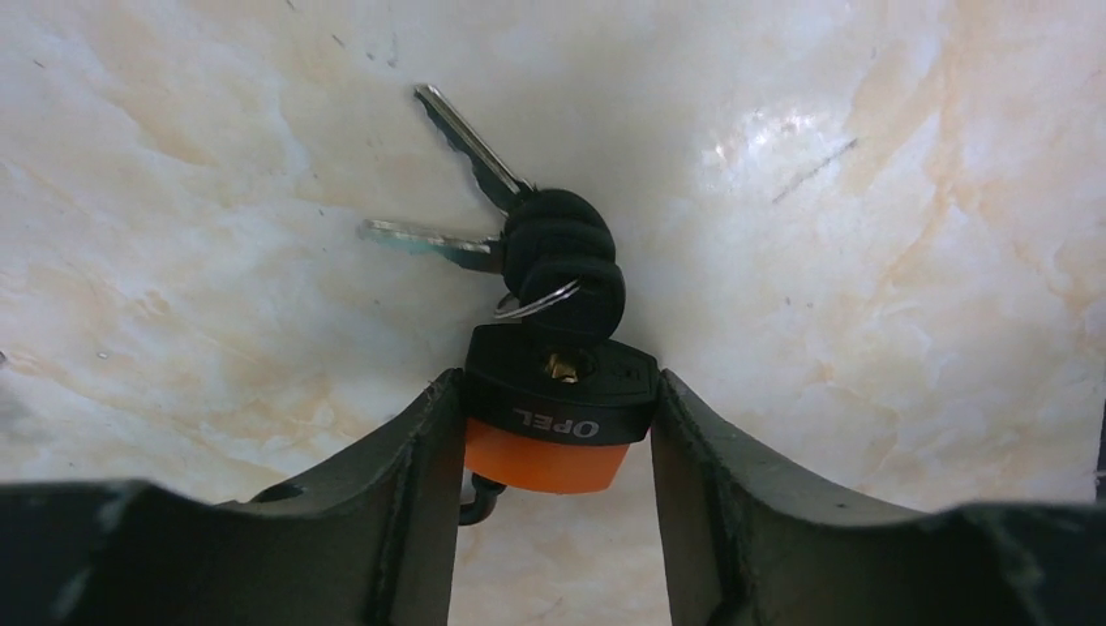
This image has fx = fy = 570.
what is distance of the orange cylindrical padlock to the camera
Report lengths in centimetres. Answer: 12.4 centimeters
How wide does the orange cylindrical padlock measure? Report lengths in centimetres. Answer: 4.4 centimeters
